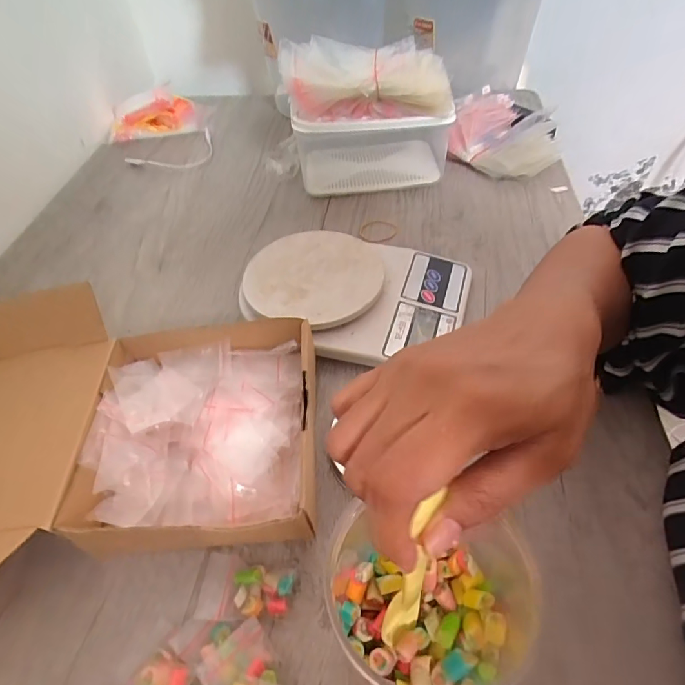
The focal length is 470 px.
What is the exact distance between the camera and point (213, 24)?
0.718m

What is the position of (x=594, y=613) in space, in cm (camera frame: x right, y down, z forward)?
(15.3, 16.5, 28.3)

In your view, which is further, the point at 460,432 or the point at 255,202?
the point at 255,202

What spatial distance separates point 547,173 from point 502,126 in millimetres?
92

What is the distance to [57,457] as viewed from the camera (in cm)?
31.9

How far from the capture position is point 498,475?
16.9cm

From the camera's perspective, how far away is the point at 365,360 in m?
0.401

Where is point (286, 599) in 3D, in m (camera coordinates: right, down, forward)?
(-0.035, 0.161, 0.293)

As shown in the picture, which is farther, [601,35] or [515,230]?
[601,35]

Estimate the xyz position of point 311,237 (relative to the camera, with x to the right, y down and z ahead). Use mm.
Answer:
(-32, -108, 483)

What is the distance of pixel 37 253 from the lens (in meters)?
0.542

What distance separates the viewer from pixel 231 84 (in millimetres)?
850

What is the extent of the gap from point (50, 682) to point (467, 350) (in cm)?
31.8

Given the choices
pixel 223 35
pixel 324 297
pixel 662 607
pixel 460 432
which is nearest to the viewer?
pixel 460 432

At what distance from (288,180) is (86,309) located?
0.316 m

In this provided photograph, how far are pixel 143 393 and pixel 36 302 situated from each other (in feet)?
0.445

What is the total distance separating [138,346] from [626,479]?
39.0cm

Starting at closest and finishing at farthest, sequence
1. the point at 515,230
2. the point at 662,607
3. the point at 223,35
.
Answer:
1. the point at 662,607
2. the point at 515,230
3. the point at 223,35

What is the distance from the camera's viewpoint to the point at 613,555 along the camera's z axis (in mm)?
303

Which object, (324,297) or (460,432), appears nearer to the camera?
(460,432)

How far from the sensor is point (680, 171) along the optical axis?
937 millimetres

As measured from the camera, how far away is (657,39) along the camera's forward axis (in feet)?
2.740

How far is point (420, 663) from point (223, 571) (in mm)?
134
